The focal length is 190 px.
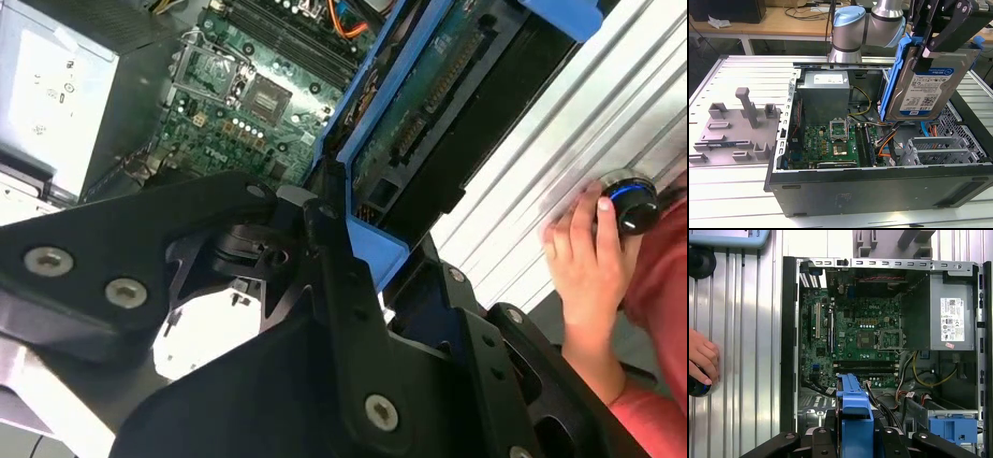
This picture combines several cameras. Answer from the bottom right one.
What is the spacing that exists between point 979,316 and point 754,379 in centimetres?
50.6

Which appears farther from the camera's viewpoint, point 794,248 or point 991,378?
point 794,248

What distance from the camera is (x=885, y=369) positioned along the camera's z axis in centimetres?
46.5

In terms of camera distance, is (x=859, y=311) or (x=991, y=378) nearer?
(x=991, y=378)

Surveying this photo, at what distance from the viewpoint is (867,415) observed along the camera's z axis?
0.132m

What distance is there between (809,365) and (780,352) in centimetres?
15.5

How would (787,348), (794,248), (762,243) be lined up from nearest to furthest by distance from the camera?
1. (787,348)
2. (762,243)
3. (794,248)

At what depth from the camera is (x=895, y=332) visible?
1.549ft

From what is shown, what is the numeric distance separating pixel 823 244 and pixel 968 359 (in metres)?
0.437

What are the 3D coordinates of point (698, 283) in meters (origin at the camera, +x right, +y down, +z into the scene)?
(-0.367, -0.163, 0.483)

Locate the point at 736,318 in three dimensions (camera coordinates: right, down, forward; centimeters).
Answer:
(-26.6, -7.2, 48.3)

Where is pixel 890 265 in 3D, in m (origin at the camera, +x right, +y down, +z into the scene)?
(0.085, -0.137, 0.318)

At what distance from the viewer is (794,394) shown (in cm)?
31.4

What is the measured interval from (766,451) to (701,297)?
1.755 feet

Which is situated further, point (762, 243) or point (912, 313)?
point (762, 243)

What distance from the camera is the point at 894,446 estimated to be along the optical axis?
0.096 meters

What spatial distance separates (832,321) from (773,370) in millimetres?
207

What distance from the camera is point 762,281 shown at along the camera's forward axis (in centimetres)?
48.8

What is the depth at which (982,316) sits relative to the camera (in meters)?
0.326

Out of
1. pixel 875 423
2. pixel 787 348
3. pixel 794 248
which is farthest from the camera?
pixel 794 248

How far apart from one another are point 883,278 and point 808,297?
21.0 centimetres

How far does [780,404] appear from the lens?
30.7 centimetres

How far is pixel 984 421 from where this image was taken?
321mm
